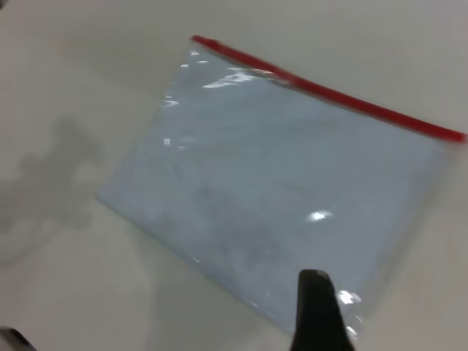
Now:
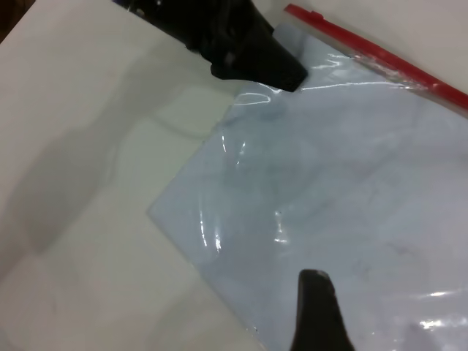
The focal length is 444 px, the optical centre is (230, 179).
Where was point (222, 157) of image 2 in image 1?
[154, 145]
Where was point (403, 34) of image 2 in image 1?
[273, 50]
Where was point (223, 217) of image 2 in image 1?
[159, 187]
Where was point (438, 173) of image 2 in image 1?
[302, 133]
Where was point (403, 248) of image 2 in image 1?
[285, 183]
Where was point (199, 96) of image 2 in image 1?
[131, 105]
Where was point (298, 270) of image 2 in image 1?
[218, 212]
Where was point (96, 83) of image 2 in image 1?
[40, 105]
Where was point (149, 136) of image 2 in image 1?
[92, 138]
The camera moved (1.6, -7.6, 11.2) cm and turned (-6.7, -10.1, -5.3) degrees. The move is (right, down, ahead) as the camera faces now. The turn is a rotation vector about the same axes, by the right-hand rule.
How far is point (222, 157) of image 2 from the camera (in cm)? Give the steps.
In image 1: (154, 145)
Lens distortion: small
Without the rotation = (154, 145) rotated by (6.7, 10.1, 5.3) degrees = (238, 90)
Parallax in y = 90 - 157 = -67 px
Pixels from centre = 90 - 179 = -89 px
Depth = (focal length * move down - pixels from centre * move ahead) / parallax = (444 * (-7.6) - (-89) * 11.2) / (-67) = (-3374.4 - (-996.8)) / (-67) = -2377.6 / (-67) = 35.5 cm
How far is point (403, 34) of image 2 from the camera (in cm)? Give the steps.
In image 1: (273, 50)
Lens distortion: small
Without the rotation = (273, 50) rotated by (6.7, 10.1, 5.3) degrees = (373, -6)
Parallax in y = -6 - 34 = -40 px
Pixels from centre = -6 - 179 = -185 px
Depth = (focal length * move down - pixels from centre * move ahead) / parallax = (444 * (-7.6) - (-185) * 11.2) / (-40) = (-3374.4 - (-2072)) / (-40) = -1302.4 / (-40) = 32.6 cm
